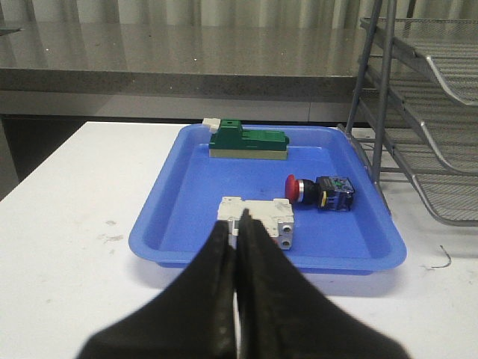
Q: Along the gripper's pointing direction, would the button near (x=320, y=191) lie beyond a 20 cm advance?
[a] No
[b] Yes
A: b
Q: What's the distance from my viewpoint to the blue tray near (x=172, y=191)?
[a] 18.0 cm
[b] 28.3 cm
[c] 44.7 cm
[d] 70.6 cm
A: c
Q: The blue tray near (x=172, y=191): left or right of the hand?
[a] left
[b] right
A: a
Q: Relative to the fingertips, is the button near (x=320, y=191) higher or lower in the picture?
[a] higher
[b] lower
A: a
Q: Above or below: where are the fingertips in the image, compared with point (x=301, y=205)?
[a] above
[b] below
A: b
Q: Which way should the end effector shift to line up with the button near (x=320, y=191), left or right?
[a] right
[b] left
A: a
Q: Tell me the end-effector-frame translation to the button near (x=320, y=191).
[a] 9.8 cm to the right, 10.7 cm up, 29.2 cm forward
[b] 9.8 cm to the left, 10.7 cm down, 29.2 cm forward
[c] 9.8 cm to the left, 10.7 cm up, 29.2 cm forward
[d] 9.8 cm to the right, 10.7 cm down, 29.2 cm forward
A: d
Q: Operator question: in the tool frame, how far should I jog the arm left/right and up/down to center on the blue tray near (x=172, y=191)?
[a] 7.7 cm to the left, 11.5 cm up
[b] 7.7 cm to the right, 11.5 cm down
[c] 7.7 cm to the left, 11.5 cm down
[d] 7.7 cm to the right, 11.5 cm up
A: c
